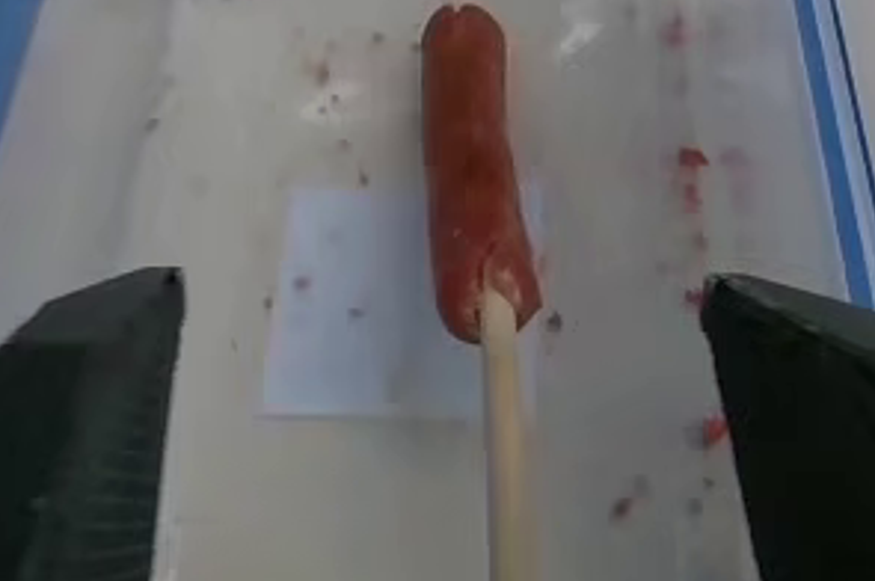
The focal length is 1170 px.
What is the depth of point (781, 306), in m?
0.088
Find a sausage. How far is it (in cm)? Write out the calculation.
Location: (479, 241)
Edge pixels: (428, 179), (514, 167)
Span in pixels = √((514 − 428)² + (179 − 167)²) = 87 px
Actual span ≈ 1.6 cm
Depth = focal length × actual span ÷ span in pixels = 1170 × 1.6 ÷ 87 = 21.5 cm
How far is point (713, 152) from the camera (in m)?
0.232
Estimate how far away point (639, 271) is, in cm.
22.1
